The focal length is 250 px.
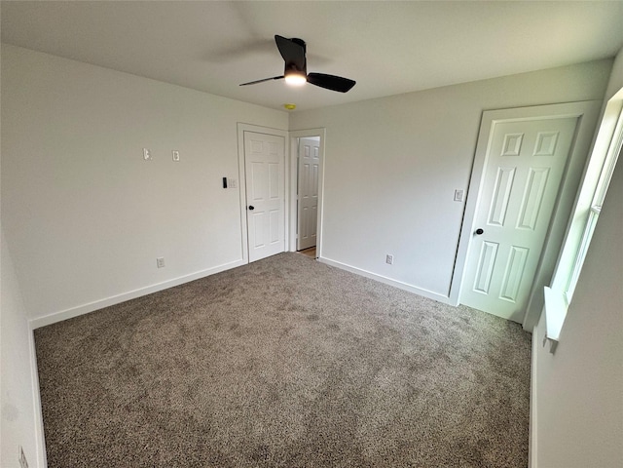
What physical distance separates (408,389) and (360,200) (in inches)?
87.0

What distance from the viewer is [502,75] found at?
215cm

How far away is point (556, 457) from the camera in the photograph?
97cm

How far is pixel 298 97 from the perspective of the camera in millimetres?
3035

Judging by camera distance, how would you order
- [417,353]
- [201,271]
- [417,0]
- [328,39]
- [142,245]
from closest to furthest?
[417,0] < [328,39] < [417,353] < [142,245] < [201,271]

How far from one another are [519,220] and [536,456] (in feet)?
6.03

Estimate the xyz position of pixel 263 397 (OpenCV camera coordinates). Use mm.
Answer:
(-313, 1058, 1614)

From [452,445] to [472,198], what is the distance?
2.05 meters

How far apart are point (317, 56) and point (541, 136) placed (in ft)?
6.54

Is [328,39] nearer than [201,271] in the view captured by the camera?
Yes

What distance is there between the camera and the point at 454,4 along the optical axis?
128 centimetres

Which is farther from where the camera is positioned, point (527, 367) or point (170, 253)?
point (170, 253)

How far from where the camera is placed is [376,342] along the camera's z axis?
7.08ft

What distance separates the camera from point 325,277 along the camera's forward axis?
342cm

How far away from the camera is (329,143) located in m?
3.44

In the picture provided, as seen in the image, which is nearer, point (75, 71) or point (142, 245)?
point (75, 71)

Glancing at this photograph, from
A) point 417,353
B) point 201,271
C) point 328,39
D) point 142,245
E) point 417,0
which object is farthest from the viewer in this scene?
point 201,271

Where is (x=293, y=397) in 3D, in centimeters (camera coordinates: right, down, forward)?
(-12, 106, 162)

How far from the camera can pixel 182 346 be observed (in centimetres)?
204

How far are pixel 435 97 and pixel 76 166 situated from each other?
136 inches

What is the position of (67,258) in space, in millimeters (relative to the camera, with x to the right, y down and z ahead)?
(-2260, 230, 2307)

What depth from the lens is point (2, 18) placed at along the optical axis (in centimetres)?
148

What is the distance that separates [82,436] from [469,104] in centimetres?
372
